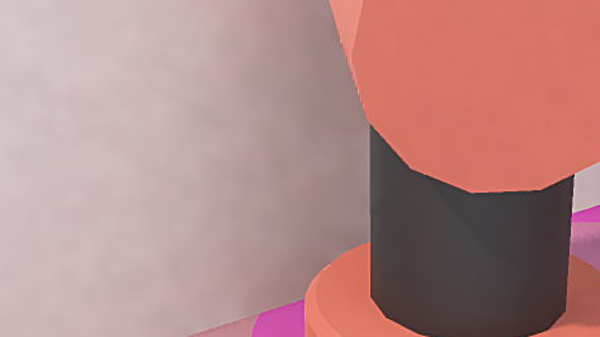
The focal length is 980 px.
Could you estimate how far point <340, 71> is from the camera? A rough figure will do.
39 cm
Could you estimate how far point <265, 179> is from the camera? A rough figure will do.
39 cm
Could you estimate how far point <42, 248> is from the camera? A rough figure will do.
34 cm
